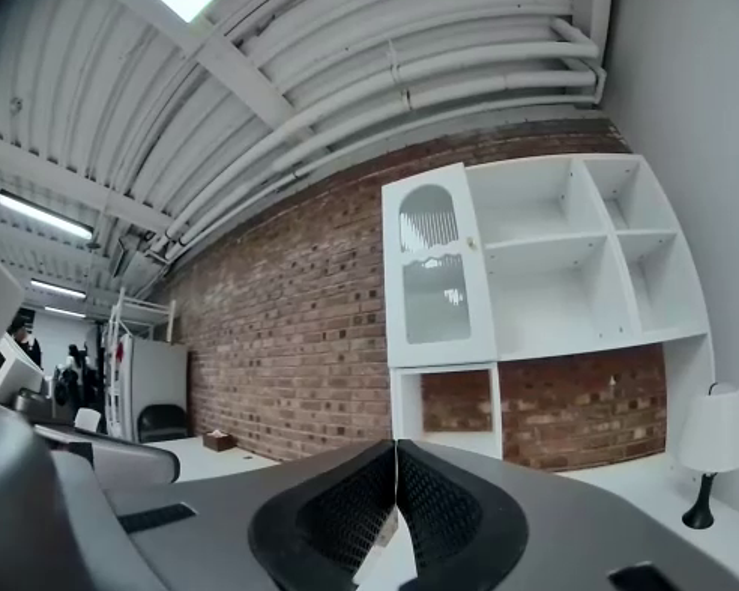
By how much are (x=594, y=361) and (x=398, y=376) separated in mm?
727

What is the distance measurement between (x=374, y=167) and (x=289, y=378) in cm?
133.3

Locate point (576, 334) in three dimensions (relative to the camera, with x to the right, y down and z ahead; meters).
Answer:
(0.718, 0.117, 0.592)

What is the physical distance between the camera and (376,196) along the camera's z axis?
1.26 metres

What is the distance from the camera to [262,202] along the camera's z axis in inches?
68.98

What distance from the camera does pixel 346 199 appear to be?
1365mm

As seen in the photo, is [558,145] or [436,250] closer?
[436,250]

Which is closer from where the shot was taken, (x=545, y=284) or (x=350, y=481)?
(x=350, y=481)

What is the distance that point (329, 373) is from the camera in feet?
3.52

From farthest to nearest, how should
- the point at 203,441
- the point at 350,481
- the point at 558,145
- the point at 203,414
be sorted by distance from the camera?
the point at 203,414 → the point at 203,441 → the point at 558,145 → the point at 350,481

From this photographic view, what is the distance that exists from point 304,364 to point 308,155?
122.5 centimetres

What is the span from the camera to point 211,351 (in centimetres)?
164.4

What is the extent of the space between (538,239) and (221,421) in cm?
210.4

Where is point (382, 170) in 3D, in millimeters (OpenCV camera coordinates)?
(61, -755, 1311)

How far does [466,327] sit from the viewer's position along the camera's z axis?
545 mm

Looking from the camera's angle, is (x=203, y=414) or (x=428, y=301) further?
(x=203, y=414)

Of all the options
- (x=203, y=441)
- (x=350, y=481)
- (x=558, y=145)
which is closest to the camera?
(x=350, y=481)

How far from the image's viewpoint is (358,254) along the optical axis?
119.3 centimetres

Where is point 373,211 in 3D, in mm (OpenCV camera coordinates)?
(14, -464, 1239)

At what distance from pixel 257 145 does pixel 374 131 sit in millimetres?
699

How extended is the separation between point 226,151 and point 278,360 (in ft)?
5.44

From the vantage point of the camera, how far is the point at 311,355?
3.780ft

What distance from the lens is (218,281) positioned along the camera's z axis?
1828 mm
